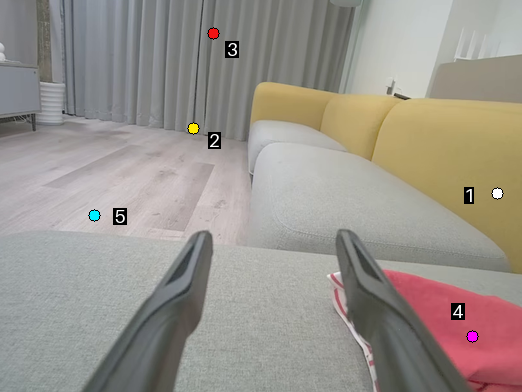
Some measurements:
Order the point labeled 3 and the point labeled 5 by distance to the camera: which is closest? the point labeled 5
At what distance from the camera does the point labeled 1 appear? approx. 0.80 meters
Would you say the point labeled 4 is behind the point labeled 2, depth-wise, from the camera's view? nope
